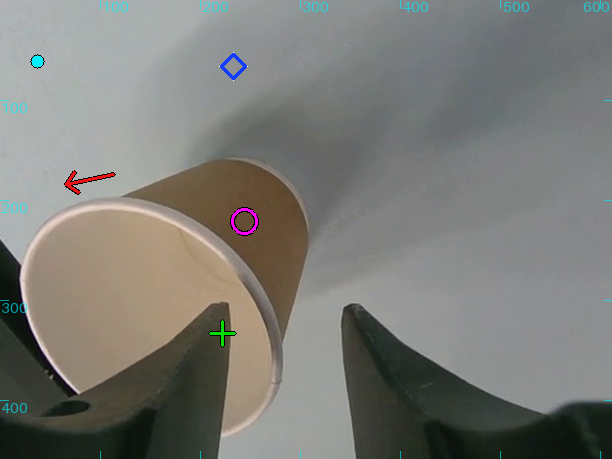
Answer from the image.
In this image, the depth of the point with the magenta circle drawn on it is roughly 154 mm.
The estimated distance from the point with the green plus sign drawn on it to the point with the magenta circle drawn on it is 39 mm.
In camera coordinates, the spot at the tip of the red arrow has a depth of 248 mm.
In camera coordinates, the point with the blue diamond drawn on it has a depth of 206 mm.
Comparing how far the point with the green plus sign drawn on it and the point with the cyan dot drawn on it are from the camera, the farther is the point with the cyan dot drawn on it.
